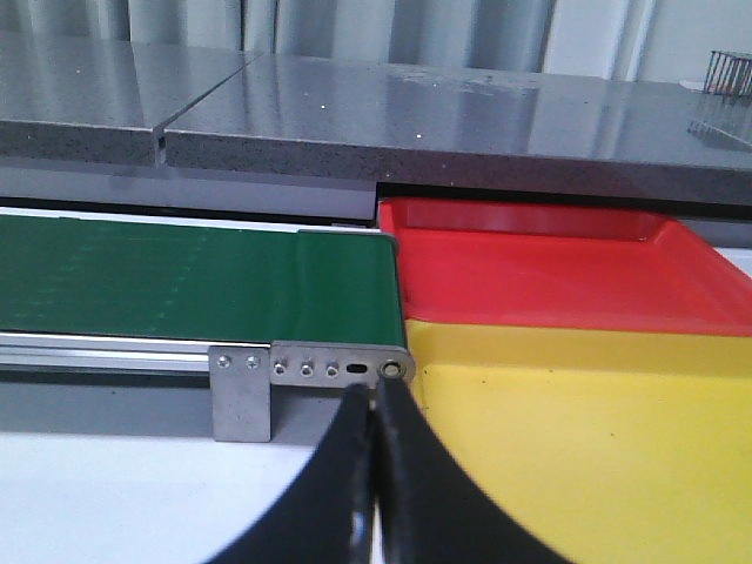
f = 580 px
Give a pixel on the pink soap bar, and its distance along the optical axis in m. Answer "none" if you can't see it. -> none
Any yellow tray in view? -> yes
